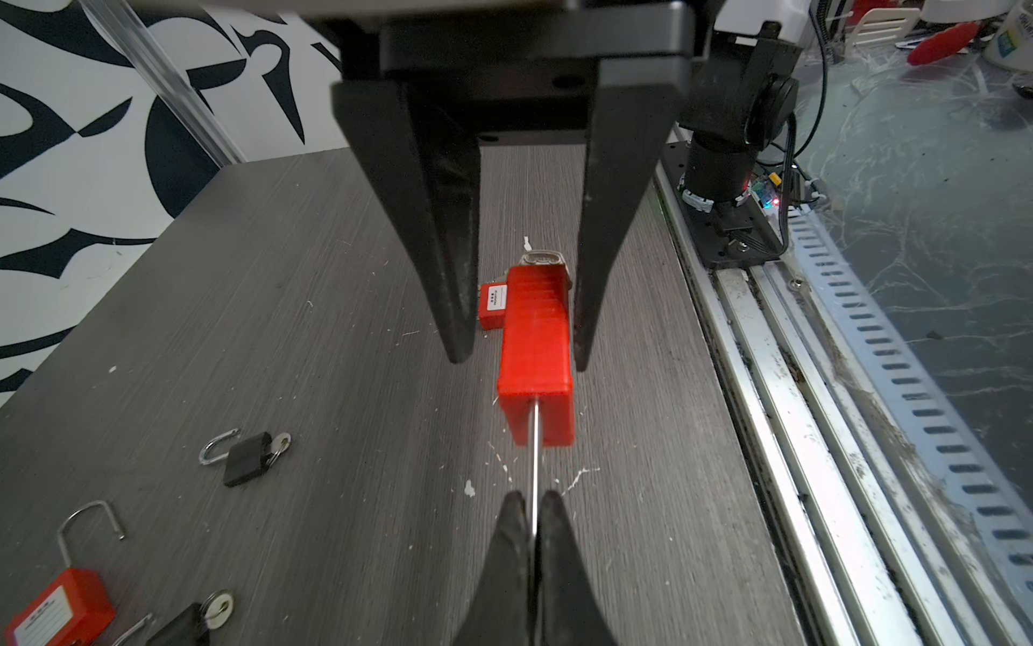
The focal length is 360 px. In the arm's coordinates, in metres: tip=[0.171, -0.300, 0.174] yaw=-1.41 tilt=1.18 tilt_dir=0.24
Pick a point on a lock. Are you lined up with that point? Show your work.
Lock: at (256, 451)
Spot straight below the gripper: (577, 585)
Error right in the picture: about -0.248 m
Error up in the picture: about 0.085 m
Picture right, in the arm's axes = (cos(yaw), sin(yaw)) = (cos(-1.41), sin(-1.41)) = (0.160, -0.987)
Picture up, in the arm's axes = (-sin(yaw), cos(yaw)) = (0.987, 0.160)
Move = error right * picture right + error up * picture up = -0.248 * (0.160, -0.987) + 0.085 * (0.987, 0.160) = (0.044, 0.258) m
Target = tip + move = (0.171, -0.300) + (0.044, 0.258) = (0.215, -0.042) m
Length of the move = sqrt(0.044^2 + 0.258^2) = 0.262 m
Lined up (within 0.02 m)? 0.262 >= 0.02, so no
